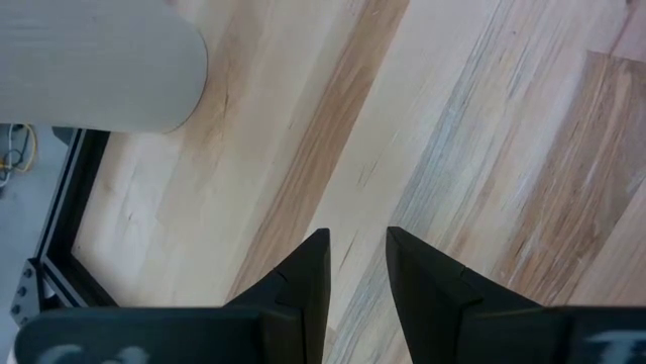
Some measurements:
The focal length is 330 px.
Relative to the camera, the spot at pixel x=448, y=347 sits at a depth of 2.5 in.
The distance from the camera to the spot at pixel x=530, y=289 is 5.9 in.
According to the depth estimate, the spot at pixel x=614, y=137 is 5.5 in from the camera.
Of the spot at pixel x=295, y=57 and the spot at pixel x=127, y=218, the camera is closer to the spot at pixel x=295, y=57.
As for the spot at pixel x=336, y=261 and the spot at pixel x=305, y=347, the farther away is the spot at pixel x=336, y=261.
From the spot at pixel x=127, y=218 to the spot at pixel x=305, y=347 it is 11.2 in.
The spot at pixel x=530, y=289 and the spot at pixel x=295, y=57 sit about 7.4 in from each other.
